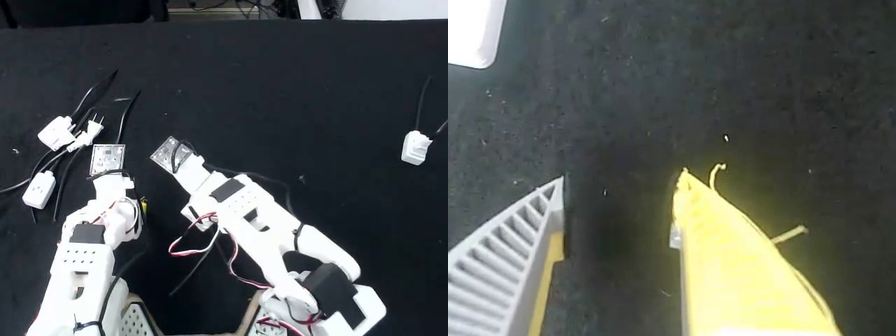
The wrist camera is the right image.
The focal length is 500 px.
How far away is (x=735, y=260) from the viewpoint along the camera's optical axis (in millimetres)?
99

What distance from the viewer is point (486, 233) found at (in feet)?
0.319

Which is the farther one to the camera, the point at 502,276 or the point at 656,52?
the point at 656,52

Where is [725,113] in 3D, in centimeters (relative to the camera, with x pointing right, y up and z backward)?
(1.5, 1.6, -14.2)

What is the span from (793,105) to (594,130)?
0.185 feet

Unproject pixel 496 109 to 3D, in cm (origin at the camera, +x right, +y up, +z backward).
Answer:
(-4.8, 1.6, -13.3)

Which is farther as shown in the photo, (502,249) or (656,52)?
(656,52)

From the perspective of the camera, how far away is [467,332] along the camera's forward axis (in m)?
0.077

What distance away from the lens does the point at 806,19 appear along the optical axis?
145 millimetres

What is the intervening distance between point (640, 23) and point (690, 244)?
6.6 cm

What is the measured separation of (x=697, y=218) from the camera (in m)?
0.110

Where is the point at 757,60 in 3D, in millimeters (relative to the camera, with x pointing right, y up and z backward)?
(24, 31, -143)

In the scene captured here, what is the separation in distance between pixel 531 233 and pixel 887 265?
102 mm

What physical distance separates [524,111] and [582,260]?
0.144 feet

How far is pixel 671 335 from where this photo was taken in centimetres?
14.3

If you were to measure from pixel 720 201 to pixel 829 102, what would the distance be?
54mm

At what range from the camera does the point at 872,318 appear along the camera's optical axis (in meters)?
0.151

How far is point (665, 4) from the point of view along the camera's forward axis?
0.139m

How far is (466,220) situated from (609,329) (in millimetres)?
49

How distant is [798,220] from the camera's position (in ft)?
0.481

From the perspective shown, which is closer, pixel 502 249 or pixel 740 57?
pixel 502 249
